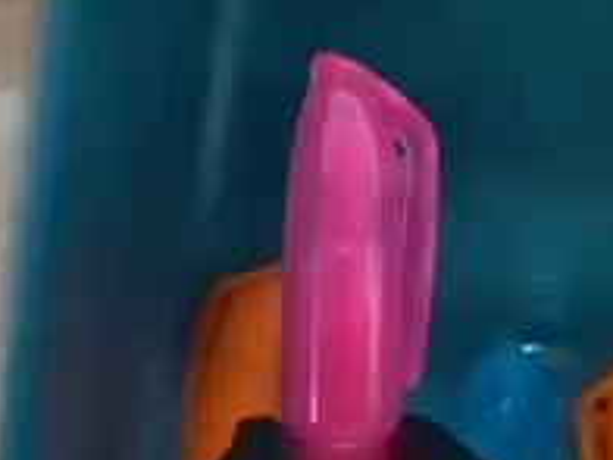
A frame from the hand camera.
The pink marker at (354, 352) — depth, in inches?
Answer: 4.0 in
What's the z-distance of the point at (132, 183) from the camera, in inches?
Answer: 5.7 in
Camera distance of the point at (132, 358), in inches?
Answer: 6.1 in
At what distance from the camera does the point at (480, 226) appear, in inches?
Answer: 6.3 in
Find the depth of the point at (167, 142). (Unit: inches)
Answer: 5.9 in
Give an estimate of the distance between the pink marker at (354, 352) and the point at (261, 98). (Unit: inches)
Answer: 2.6 in
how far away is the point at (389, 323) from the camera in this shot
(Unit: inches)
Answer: 4.0 in
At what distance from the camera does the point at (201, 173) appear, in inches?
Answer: 6.2 in
